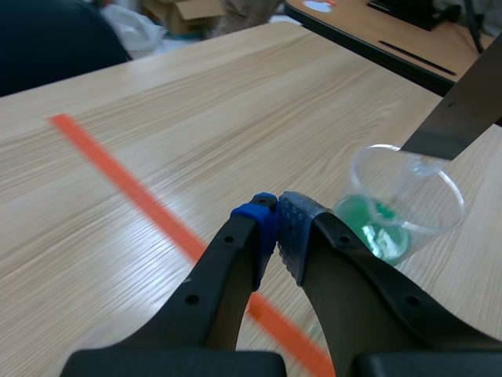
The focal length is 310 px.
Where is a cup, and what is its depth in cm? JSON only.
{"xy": [400, 202], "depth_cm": 29.7}
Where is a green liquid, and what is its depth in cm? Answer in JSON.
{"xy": [387, 241], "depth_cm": 23.6}
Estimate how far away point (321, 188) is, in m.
0.347
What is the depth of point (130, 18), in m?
1.806
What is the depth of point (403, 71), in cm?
62.3
